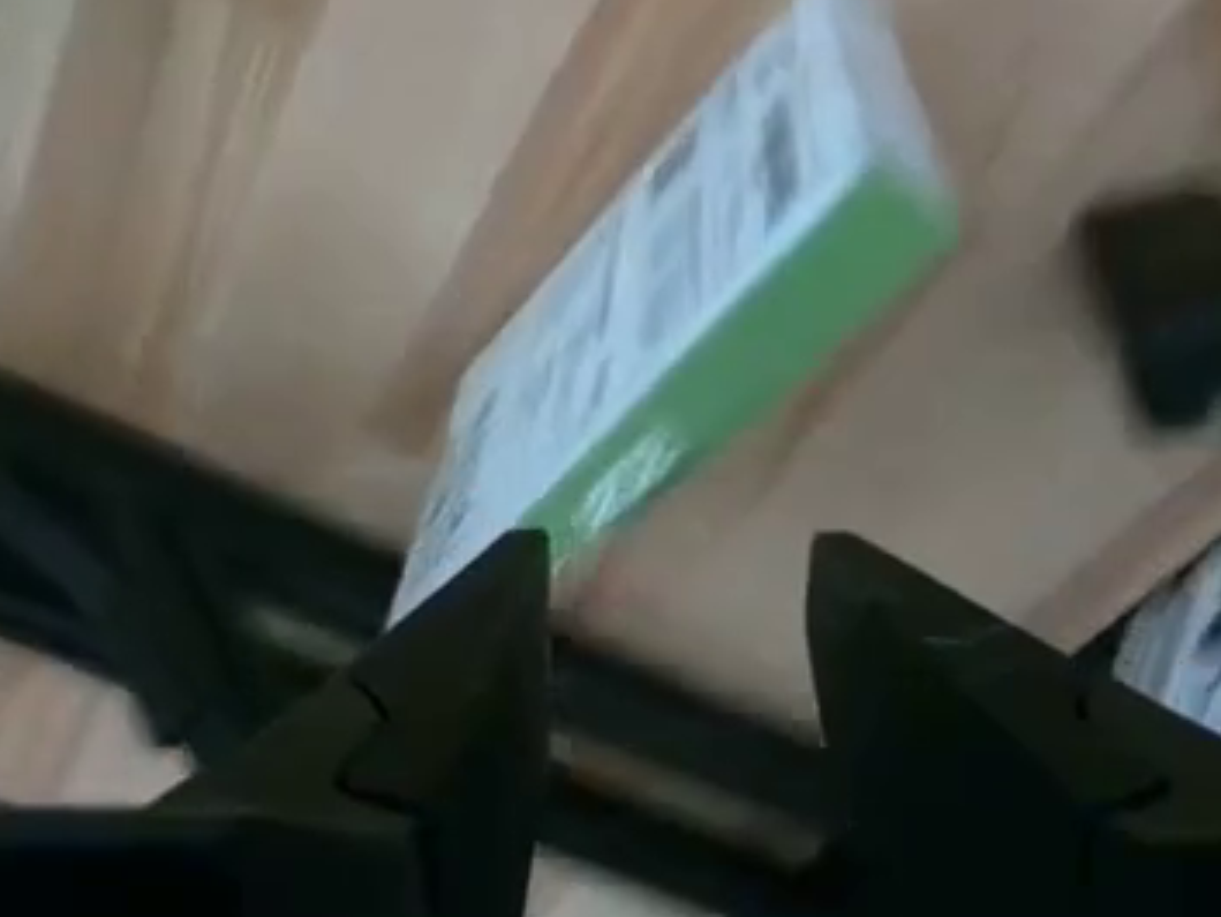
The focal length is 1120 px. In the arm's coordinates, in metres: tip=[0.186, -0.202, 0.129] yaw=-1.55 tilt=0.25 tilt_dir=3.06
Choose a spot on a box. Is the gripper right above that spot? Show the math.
Box: at (773, 230)
Where the gripper would land: (667, 336)
Error right in the image ≈ 0.012 m
Error up in the image ≈ 0.016 m
Image right, in the arm's axes = (cos(yaw), sin(yaw)) = (cos(-1.55), sin(-1.55)) = (0.021, -1.000)
Image up, in the arm's axes = (-sin(yaw), cos(yaw)) = (1.000, 0.021)
Move = error right · image right + error up · image up = 0.012 · (0.021, -1.000) + 0.016 · (1.000, 0.021) = (0.016, -0.012) m
New position = tip + move = (0.186, -0.202) + (0.016, -0.012) = (0.202, -0.214) m
Length of the move = √(0.016² + (-0.012)²) = 0.02000 m
Lined up (within 0.02 m)? 0.02000 ≥ 0.02, so no
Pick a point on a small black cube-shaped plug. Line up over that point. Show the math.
Small black cube-shaped plug: at (1205, 302)
Where the gripper would land: (667, 336)
Error right in the image ≈ 0.089 m
Error up in the image ≈ -0.013 m (measured parallel to the ground, though from here the point appears above the landing spot)
Image right, in the arm's axes = (cos(yaw), sin(yaw)) = (cos(-1.55), sin(-1.55)) = (0.021, -1.000)
Image up, in the arm's axes = (-sin(yaw), cos(yaw)) = (1.000, 0.021)
Move = error right · image right + error up · image up = 0.089 · (0.021, -1.000) + (-0.013) · (1.000, 0.021) = (-0.011, -0.089) m
New position = tip + move = (0.186, -0.202) + (-0.011, -0.089) = (0.175, -0.291) m
Length of the move = √((-0.011)² + (-0.089)²) = 0.090 m
Lined up to begin with (within 0.02 m)? 0.090 ≥ 0.02, so no
